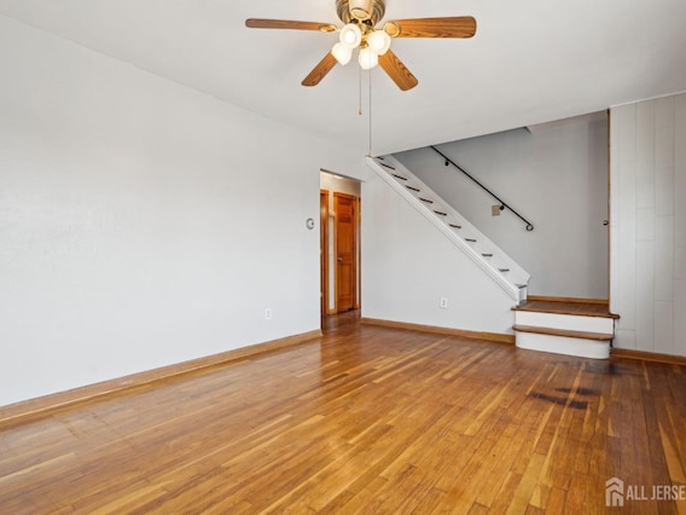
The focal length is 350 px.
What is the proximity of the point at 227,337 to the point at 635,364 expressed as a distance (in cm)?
407

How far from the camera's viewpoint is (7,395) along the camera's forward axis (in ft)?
7.76

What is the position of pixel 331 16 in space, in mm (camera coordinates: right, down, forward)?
(-74, -1577, 2323)

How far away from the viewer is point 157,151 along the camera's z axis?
3.14 m

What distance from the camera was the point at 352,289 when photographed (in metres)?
7.15

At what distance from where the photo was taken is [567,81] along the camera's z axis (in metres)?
3.19

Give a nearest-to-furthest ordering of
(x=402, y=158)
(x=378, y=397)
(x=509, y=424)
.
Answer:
(x=509, y=424), (x=378, y=397), (x=402, y=158)

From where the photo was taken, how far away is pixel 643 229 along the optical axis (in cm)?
360

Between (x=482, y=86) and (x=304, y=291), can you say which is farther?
(x=304, y=291)

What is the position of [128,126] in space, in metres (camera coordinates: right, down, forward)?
(-1.77, -1.08, 2.95)

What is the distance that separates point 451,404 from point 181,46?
3.32 m

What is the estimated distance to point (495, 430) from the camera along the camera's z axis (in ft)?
7.05

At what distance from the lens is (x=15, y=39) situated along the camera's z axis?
2.41 meters

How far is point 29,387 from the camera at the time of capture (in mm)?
2449

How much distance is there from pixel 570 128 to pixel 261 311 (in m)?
4.82

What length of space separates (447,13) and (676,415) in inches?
120

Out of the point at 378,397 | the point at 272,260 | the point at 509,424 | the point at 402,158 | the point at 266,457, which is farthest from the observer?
the point at 402,158

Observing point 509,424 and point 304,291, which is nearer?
point 509,424

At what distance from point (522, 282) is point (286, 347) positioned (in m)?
3.49

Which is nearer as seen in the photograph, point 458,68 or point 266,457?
point 266,457

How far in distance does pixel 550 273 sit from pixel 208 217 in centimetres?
465

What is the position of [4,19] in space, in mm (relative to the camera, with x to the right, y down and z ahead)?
(-2237, -1567, 2368)

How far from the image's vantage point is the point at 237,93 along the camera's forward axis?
11.4 ft
